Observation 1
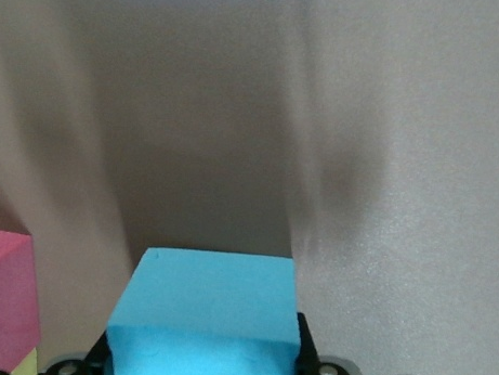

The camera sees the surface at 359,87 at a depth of 0.151 metres.
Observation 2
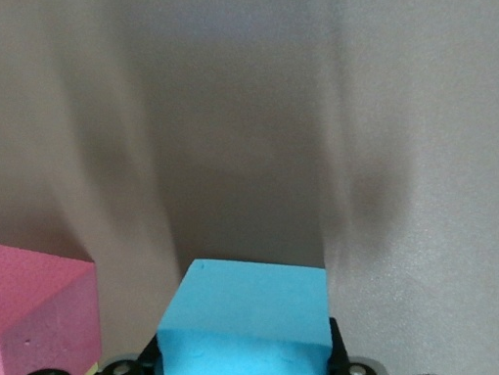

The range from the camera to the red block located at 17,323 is 0.153 metres.
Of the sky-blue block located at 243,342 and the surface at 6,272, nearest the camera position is the sky-blue block located at 243,342.
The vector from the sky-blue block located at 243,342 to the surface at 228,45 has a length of 0.113 metres.
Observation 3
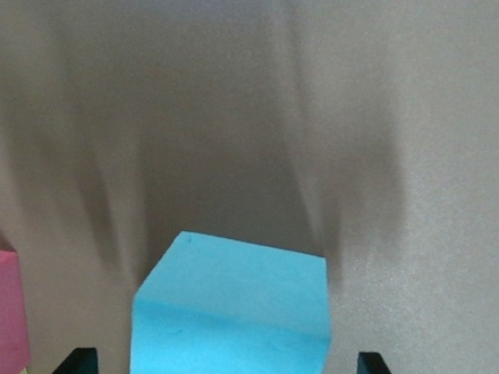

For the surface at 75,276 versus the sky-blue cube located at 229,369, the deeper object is the surface at 75,276.
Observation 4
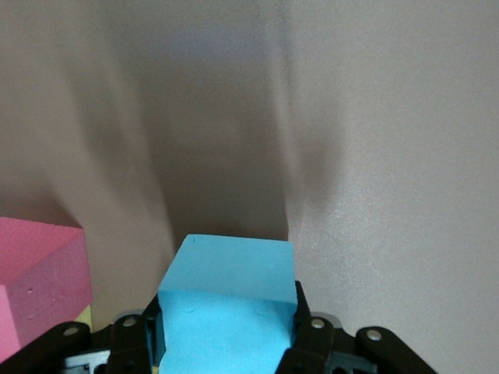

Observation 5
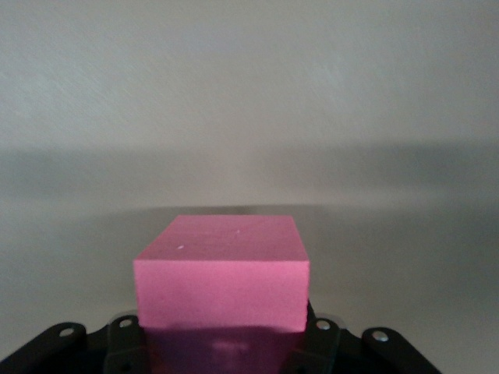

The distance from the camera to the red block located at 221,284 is 0.102 metres.
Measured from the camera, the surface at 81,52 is 0.183 metres away.
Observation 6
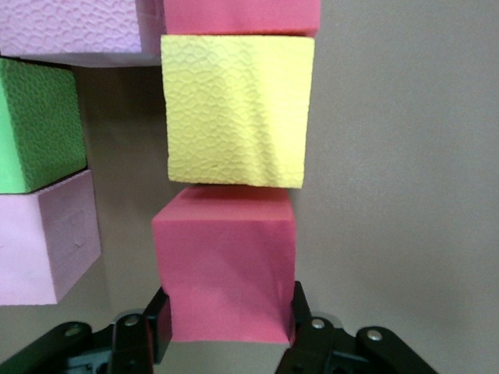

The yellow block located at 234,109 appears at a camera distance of 0.123 metres.
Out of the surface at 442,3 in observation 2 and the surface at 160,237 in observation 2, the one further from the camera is the surface at 160,237 in observation 2.
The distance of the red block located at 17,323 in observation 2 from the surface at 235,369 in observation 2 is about 0.092 metres.
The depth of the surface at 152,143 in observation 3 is 0.177 metres.
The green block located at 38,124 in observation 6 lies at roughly 0.151 metres from the camera.
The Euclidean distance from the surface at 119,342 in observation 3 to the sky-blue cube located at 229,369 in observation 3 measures 0.096 metres.
